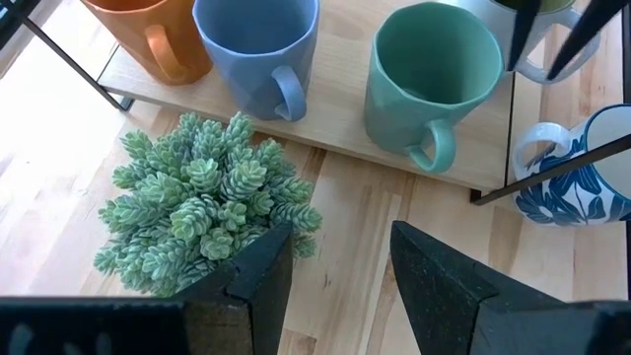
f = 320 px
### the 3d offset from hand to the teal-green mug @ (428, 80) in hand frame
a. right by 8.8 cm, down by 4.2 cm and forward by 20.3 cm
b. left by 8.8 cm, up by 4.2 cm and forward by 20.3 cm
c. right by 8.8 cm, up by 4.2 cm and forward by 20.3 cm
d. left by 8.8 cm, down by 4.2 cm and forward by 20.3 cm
c. right by 8.8 cm, up by 4.2 cm and forward by 20.3 cm

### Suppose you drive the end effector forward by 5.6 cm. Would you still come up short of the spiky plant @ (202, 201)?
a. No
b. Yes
b. Yes

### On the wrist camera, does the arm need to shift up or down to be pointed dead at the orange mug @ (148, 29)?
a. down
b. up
b. up

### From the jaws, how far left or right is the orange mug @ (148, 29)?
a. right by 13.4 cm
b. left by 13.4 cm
b. left by 13.4 cm

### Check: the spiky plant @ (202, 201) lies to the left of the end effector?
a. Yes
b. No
a. Yes

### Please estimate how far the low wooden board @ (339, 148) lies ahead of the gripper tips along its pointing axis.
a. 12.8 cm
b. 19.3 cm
b. 19.3 cm

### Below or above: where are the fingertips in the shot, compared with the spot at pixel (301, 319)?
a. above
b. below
a. above

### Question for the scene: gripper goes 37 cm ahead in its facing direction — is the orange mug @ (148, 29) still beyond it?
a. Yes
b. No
b. No

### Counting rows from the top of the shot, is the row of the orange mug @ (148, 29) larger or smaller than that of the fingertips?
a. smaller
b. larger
a. smaller

